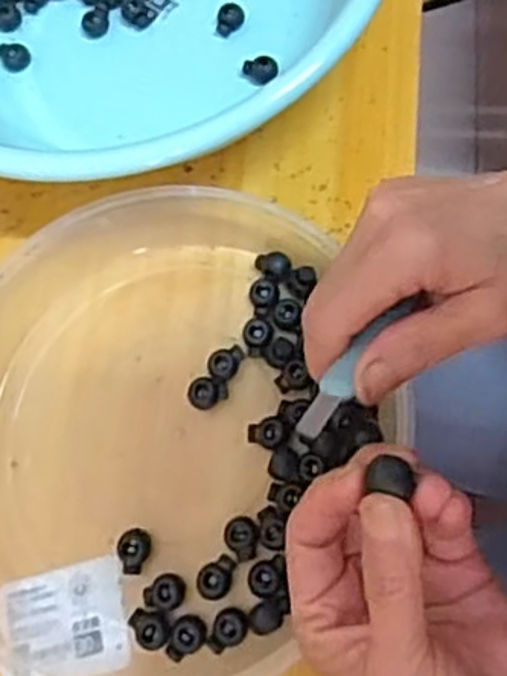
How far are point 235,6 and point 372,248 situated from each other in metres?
0.263

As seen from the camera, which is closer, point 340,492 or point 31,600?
point 340,492

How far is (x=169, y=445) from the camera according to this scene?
1.516 ft

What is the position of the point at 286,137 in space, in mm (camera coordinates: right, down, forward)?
(18, -112, 495)

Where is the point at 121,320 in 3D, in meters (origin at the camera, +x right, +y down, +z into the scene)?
(-0.069, -0.011, 0.488)

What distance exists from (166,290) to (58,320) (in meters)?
0.058

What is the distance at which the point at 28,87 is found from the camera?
527 millimetres

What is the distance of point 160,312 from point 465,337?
216 mm

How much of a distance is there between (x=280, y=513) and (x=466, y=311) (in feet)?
0.566

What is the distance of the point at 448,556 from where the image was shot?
1.041ft

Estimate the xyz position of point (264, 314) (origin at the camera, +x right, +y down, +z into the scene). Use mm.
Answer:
(6, -13, 463)

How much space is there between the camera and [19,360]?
0.485 metres

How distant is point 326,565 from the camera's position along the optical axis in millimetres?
320

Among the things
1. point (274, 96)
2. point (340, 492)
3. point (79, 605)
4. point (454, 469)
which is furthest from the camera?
point (454, 469)

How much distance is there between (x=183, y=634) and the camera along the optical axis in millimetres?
436

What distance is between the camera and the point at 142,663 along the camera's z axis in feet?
1.451

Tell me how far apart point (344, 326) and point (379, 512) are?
0.065 m

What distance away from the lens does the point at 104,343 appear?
0.485 metres

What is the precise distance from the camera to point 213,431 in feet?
1.505

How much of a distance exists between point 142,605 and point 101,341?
0.129 meters

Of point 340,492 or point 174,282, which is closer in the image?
point 340,492

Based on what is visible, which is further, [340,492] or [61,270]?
[61,270]

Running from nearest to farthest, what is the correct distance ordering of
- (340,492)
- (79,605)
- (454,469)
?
(340,492) → (79,605) → (454,469)
